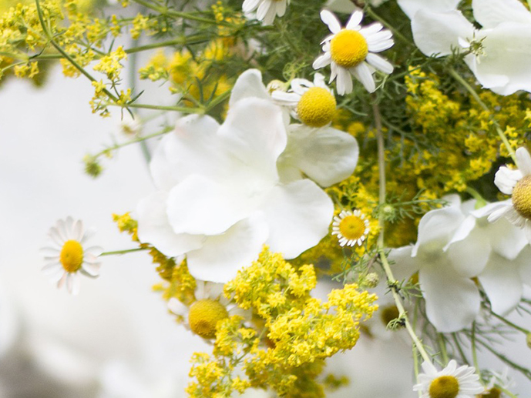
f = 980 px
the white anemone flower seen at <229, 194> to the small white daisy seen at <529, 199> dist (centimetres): 6.2
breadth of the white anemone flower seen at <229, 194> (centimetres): 3.6
